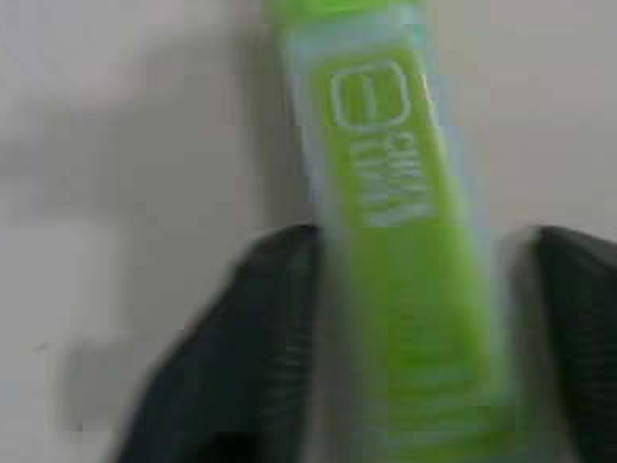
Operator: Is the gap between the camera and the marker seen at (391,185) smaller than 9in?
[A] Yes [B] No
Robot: A
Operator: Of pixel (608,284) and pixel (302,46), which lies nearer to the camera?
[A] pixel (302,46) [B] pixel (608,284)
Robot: B
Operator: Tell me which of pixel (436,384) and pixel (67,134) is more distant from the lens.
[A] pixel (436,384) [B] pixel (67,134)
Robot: B
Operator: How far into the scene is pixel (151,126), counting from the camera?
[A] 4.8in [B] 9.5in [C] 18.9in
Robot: A
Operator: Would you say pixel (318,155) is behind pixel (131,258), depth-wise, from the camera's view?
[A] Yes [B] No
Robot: B
